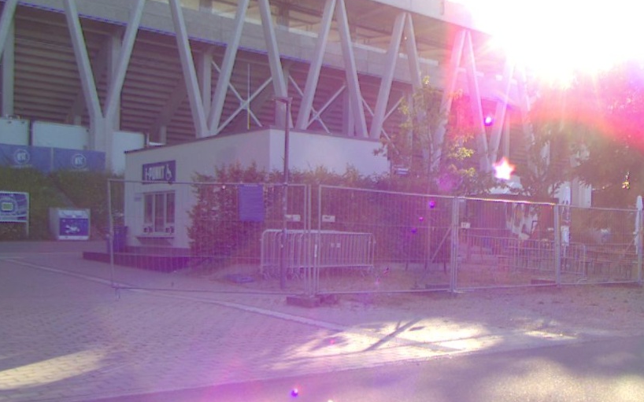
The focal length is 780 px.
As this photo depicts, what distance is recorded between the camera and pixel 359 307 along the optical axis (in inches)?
508

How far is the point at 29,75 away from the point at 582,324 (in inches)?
2508

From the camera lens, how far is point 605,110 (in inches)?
1583

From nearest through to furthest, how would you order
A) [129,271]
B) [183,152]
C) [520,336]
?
[520,336]
[129,271]
[183,152]

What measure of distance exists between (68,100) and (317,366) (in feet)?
224

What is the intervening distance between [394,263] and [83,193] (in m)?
30.1

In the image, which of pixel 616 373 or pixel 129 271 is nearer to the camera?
pixel 616 373

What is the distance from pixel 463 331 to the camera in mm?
10260

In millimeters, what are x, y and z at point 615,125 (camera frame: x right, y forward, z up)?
(15813, 41191, 3920)

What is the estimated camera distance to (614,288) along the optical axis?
18.0 m

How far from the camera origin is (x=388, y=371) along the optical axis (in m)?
7.37

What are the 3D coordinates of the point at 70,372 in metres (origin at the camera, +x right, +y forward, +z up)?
(-2.24, 7.14, -1.49)

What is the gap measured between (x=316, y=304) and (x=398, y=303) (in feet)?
4.97

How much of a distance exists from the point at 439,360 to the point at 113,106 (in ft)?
195

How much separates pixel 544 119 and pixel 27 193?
29747mm

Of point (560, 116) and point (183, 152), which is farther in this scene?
point (560, 116)

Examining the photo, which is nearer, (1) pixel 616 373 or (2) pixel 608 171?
(1) pixel 616 373

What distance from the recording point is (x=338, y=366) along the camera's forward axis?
301 inches

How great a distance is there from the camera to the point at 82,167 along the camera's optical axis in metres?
54.0

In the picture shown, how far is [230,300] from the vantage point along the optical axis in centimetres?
1327

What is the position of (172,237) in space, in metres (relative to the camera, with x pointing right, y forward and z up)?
(-4.97, 26.66, -1.23)

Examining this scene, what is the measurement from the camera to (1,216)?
1584 inches

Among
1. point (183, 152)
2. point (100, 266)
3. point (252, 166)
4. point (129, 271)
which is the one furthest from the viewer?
point (183, 152)
